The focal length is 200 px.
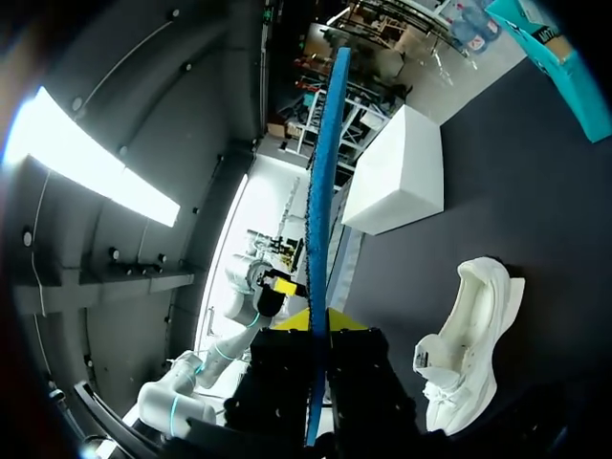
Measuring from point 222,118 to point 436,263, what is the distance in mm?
4691

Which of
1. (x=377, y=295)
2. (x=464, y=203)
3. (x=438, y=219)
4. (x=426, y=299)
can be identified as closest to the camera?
(x=464, y=203)

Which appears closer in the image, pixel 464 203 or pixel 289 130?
pixel 464 203

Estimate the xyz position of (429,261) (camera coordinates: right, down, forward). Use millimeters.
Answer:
(259, 62, 423)

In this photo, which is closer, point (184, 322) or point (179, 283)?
point (179, 283)

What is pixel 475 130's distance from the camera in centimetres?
33.0

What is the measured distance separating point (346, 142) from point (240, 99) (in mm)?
2448

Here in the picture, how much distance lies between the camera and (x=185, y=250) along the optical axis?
13.399 ft

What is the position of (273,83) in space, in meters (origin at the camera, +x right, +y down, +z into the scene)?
(-0.995, -3.188, 3.258)

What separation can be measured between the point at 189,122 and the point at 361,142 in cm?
347.5

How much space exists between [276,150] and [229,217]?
6.846 feet

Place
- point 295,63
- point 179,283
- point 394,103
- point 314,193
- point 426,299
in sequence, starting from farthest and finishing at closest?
point 179,283, point 394,103, point 295,63, point 426,299, point 314,193

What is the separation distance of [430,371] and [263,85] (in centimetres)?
458.2

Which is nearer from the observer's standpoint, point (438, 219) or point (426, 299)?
point (426, 299)

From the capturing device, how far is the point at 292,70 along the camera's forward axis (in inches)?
102.83

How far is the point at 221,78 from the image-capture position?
2512mm

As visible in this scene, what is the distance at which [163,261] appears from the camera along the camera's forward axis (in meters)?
3.038

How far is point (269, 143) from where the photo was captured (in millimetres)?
4818

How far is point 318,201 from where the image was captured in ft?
0.246

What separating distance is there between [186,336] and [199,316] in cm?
74.6

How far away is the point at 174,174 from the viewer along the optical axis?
2.785 m

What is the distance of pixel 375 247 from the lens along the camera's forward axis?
0.735 meters

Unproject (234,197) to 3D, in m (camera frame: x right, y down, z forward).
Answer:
(-2.099, -0.930, 4.562)
